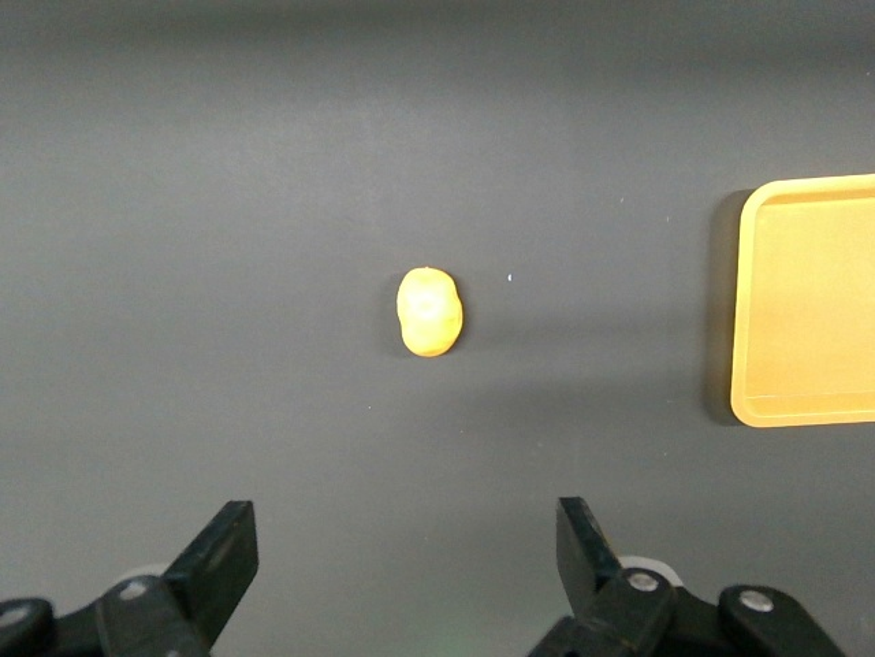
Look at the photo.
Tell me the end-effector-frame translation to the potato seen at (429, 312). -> Left: 0.002 m, up: 0.051 m, forward: 0.386 m.
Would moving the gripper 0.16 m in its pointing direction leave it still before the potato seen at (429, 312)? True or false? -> True.
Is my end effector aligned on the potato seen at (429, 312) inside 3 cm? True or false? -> False.
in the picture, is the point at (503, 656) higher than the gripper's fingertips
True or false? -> False.
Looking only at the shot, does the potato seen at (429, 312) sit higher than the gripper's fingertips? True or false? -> True.
